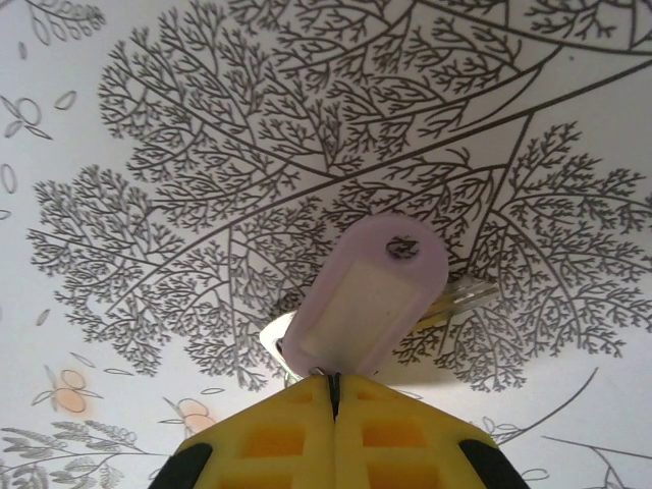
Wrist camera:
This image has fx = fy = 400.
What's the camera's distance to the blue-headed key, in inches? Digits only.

No blue-headed key in view.

